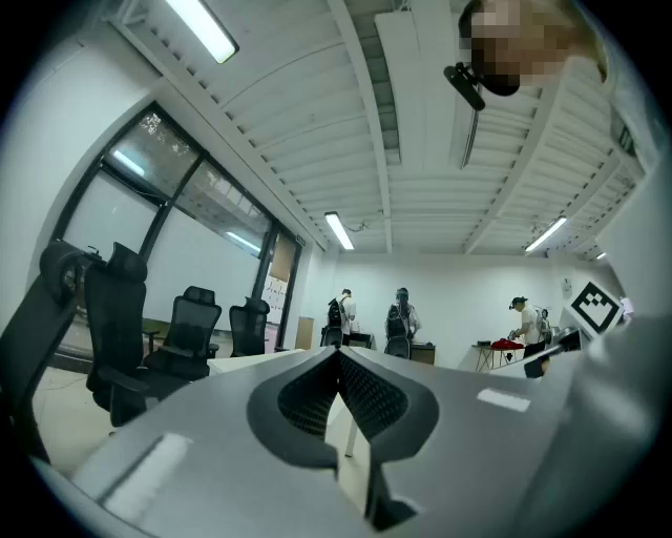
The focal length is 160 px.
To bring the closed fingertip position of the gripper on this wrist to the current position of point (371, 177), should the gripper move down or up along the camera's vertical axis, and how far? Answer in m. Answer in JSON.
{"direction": "up", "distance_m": 1.305}

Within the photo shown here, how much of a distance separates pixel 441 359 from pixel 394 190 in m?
3.272

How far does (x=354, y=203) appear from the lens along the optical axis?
2.563 meters

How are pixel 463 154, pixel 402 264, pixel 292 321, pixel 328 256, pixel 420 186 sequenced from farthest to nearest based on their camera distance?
pixel 328 256 → pixel 402 264 → pixel 292 321 → pixel 420 186 → pixel 463 154

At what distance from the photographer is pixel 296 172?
2.082m

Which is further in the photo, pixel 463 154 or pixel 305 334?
pixel 305 334

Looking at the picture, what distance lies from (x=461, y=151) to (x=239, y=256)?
298.8 cm

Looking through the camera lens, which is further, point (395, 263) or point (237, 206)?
point (395, 263)

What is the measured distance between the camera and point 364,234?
339.1 cm

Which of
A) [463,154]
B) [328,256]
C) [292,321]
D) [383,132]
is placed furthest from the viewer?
[328,256]

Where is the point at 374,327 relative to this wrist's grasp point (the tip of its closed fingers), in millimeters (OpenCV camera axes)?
(818, 1222, 3098)

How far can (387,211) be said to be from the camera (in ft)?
7.674

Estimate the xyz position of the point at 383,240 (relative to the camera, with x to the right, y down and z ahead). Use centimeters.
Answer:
(108.8, -62.4, 346.3)

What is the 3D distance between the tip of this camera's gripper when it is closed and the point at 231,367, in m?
0.749

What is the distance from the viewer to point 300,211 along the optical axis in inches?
113.20

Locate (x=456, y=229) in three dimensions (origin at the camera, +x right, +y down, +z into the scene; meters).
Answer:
(2.406, -0.761, 2.671)

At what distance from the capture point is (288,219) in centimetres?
283.4

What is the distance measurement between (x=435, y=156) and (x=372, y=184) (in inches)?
39.78

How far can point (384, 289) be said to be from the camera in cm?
340.2

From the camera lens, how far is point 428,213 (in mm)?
2442

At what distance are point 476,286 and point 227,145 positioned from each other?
16.092 ft

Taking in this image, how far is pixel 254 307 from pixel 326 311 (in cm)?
218.8

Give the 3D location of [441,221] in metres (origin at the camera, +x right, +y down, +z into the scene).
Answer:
(1.951, -0.858, 2.542)

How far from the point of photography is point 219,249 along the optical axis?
71.45 inches

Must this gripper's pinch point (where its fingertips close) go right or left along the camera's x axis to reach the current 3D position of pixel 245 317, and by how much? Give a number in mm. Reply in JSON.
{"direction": "left", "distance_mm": 908}

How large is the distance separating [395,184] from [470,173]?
41.29 inches
